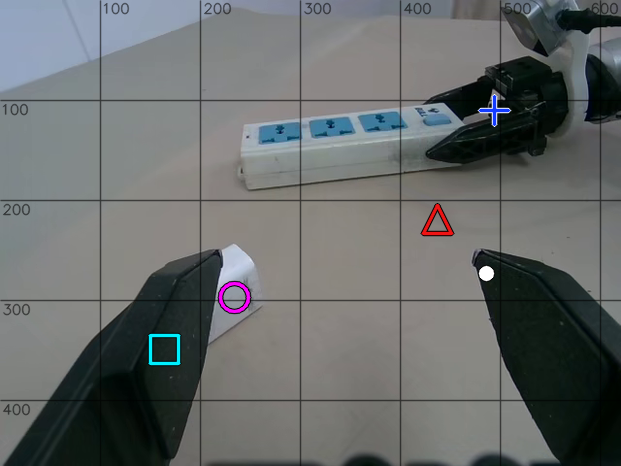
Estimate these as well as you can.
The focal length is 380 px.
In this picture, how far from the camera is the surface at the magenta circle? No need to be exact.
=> 8 inches
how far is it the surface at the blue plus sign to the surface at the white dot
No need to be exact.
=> 10 inches
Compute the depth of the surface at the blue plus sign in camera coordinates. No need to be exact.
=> 12 inches
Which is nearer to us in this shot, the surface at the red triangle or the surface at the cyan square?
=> The surface at the cyan square
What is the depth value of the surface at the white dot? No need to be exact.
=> 4 inches
